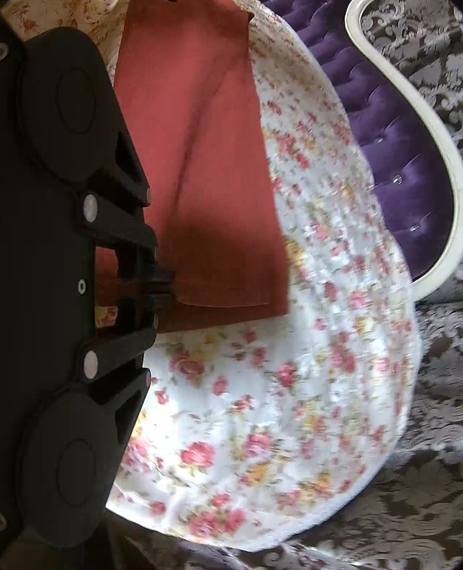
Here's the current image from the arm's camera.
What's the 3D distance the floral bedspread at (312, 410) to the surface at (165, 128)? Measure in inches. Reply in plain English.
The estimated distance from the surface at (165, 128) to the floral bedspread at (312, 410) is 10.8 in.
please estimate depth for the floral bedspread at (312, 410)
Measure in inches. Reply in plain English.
The image puts the floral bedspread at (312, 410) at a depth of 8.8 in.
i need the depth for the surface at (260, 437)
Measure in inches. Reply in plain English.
The distance between the lens and the surface at (260, 437) is 7.3 in.
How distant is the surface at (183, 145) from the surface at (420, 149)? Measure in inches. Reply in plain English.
Taking depth into account, the surface at (420, 149) and the surface at (183, 145) are 18.4 in apart.
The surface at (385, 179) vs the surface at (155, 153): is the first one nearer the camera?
Nope
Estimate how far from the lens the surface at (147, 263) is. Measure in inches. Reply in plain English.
From where the picture was taken, the surface at (147, 263) is about 3.7 in away.
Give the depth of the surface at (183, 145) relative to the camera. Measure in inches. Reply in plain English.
The surface at (183, 145) lies at roughly 7.1 in from the camera.
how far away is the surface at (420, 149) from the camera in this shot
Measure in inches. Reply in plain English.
The image puts the surface at (420, 149) at a depth of 14.0 in.
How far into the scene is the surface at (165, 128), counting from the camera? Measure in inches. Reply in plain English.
Judging by eye, the surface at (165, 128) is 6.8 in from the camera.
